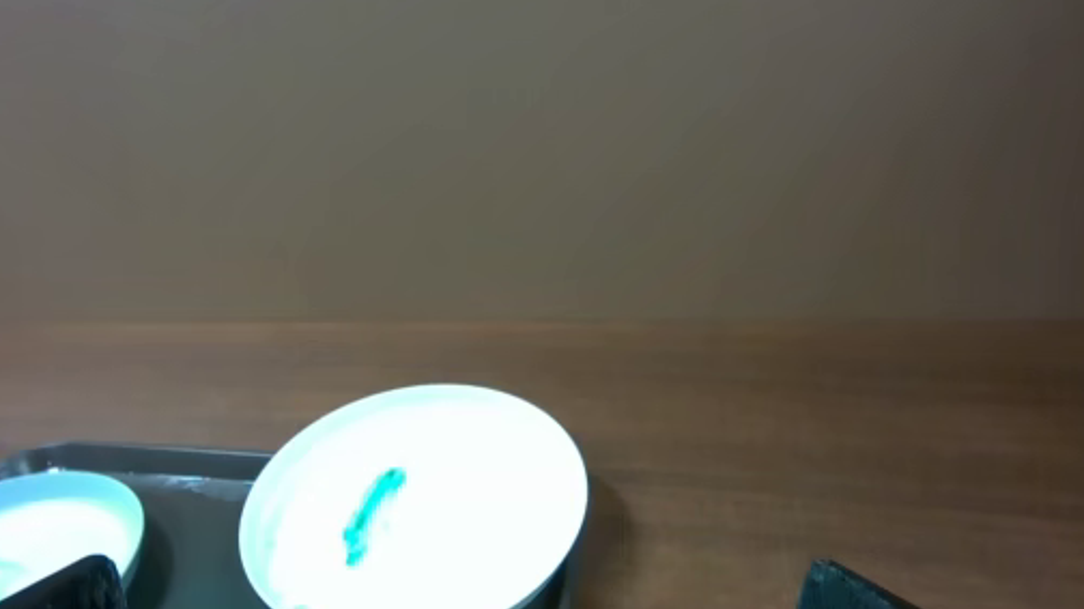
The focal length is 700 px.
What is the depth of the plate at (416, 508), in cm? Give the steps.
Real span ≈ 17.7 cm
Opposite edges: (259, 595), (571, 439)
Apparent span = √((571 - 259)² + (595 - 439)²) = 349 px
Distance = focal length × real span / apparent span = 700 × 17.7 / 349 = 35.5 cm
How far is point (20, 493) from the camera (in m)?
0.436
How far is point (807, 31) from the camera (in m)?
0.486
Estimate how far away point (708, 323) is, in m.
0.591
